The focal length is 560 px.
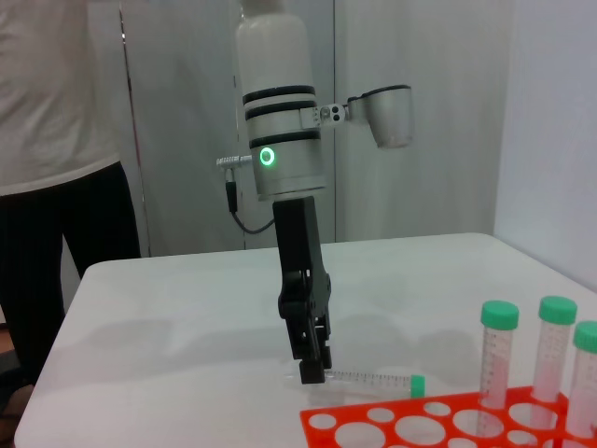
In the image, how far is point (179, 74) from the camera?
1798 millimetres

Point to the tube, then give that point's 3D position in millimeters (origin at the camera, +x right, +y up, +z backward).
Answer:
[373, 379], at (58, -131, -482)

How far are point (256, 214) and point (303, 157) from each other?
1.514 m

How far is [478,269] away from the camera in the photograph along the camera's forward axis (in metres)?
0.750

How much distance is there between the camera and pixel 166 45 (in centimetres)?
177.2

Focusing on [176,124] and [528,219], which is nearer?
[528,219]

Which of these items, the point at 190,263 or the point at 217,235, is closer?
the point at 190,263

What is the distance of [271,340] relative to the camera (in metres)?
0.556

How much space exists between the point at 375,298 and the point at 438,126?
20.68 inches

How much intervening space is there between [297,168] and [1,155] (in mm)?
820

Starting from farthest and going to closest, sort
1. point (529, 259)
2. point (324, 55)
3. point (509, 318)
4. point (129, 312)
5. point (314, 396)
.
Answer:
point (324, 55), point (529, 259), point (129, 312), point (314, 396), point (509, 318)

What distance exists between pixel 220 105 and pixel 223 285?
48.86 inches

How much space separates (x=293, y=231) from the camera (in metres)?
0.396

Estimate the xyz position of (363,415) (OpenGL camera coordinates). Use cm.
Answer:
(3.6, -11.8, -35.2)

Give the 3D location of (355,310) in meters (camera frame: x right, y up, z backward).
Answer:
(0.056, -0.094, -0.624)

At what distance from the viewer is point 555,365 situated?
357 millimetres

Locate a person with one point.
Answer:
[47,140]

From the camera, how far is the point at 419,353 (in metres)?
0.537

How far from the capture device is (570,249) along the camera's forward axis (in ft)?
2.366
